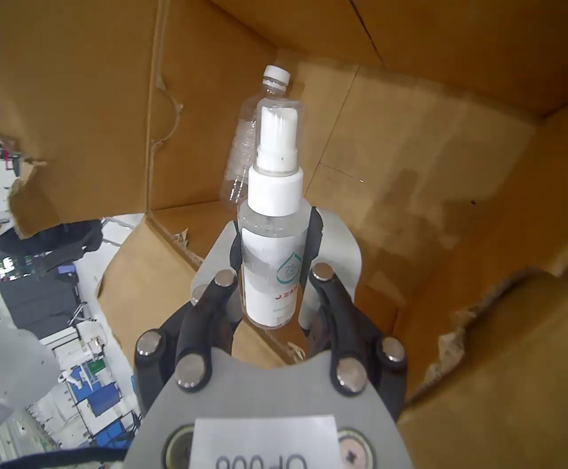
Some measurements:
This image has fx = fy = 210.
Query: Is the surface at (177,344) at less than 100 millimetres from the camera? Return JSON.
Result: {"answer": true}
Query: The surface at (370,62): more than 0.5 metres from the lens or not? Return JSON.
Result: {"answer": false}
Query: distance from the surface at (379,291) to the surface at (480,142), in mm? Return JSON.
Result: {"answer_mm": 182}
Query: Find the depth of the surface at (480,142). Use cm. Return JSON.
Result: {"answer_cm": 17.2}
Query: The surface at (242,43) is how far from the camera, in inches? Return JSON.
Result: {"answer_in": 9.1}
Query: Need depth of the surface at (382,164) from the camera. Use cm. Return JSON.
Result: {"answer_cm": 22.5}
